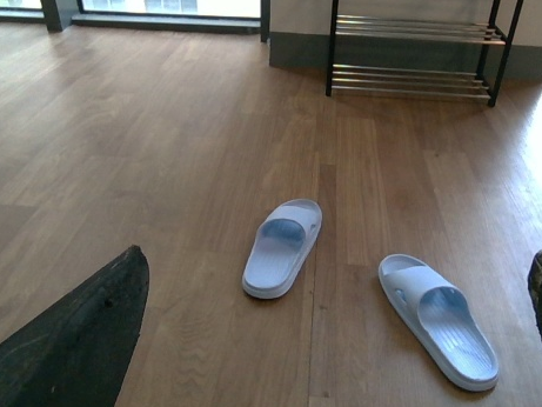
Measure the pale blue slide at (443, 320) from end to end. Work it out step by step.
True size: about 24.0 cm
Edge pixels: (393, 255), (493, 385)
Size in pixels = sqrt((493 - 393)^2 + (385 - 255)^2) = 164 px
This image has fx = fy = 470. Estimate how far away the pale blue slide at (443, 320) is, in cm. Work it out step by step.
Distance = focal length * true size / size in pixels = 470 * 24.0 / 164 = 68.8 cm
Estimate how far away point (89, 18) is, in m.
2.01
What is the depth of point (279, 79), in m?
1.50
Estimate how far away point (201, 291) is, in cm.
74.9
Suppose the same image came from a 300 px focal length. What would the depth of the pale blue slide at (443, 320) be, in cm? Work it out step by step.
Distance = focal length * true size / size in pixels = 300 * 24.0 / 164 = 43.9 cm
